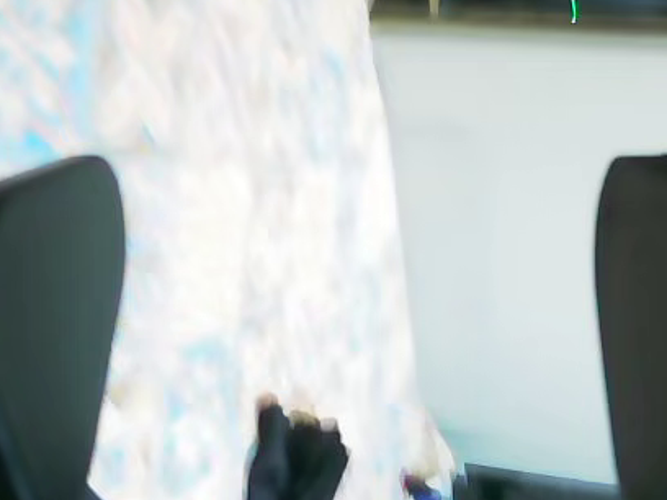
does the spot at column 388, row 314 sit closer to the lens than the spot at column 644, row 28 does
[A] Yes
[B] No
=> B
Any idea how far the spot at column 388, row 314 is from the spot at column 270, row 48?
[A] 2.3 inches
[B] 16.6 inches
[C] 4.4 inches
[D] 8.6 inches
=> B
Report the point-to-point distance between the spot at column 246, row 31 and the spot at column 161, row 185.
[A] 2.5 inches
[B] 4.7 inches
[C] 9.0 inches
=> B
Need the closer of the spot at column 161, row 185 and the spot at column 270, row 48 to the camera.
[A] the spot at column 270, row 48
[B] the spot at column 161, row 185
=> B
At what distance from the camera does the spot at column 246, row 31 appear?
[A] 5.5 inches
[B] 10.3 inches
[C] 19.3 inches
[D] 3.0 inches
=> C
